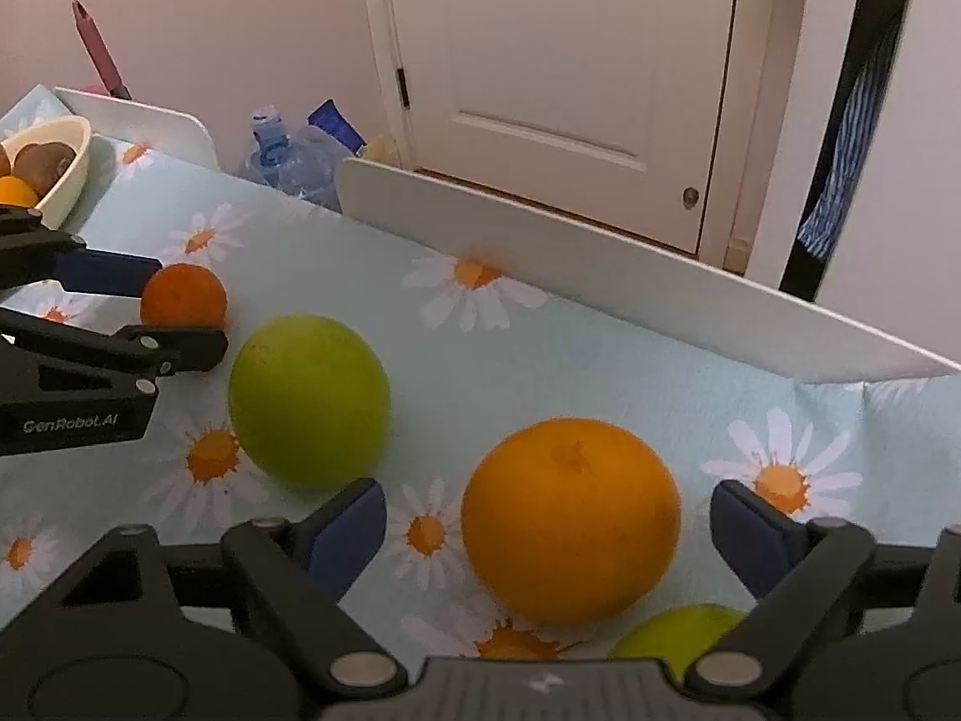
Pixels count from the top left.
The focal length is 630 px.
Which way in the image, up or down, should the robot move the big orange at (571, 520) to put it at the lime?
down
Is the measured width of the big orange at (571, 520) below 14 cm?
yes
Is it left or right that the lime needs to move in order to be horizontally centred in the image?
left
